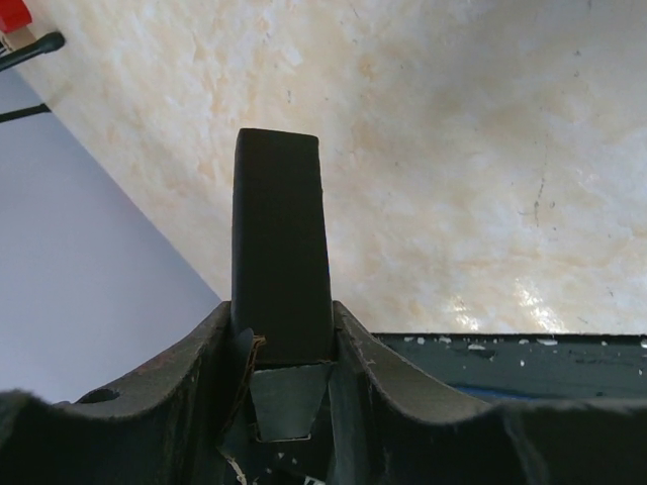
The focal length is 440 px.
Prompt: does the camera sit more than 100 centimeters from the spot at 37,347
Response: no

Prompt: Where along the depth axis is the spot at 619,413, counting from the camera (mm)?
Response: About 34 millimeters.

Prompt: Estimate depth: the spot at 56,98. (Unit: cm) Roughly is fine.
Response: Roughly 63 centimeters.

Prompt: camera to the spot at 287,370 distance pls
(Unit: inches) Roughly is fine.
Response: Depth: 5 inches.

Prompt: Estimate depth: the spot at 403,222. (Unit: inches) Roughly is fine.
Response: Somewhere near 12 inches.

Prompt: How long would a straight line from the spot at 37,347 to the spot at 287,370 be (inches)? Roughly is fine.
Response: 28 inches

